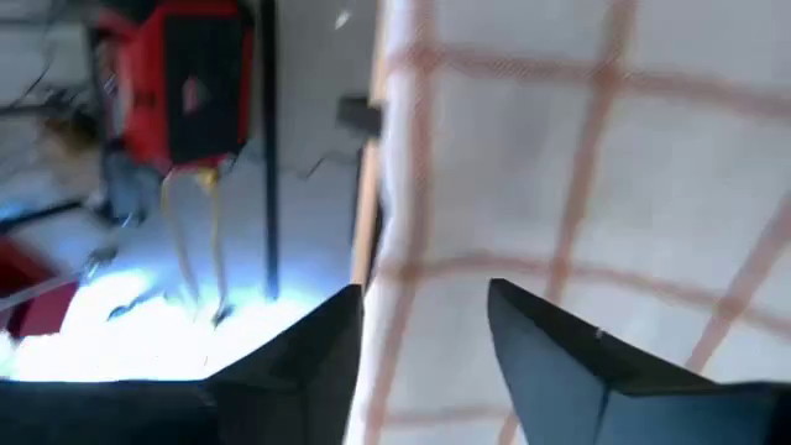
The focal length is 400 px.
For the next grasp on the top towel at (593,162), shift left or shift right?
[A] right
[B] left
[A] right
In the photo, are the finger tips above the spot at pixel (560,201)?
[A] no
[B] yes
[A] no
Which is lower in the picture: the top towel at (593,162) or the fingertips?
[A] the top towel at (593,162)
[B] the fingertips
[B] the fingertips
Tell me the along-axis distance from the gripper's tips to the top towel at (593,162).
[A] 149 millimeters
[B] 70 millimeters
[B] 70 millimeters
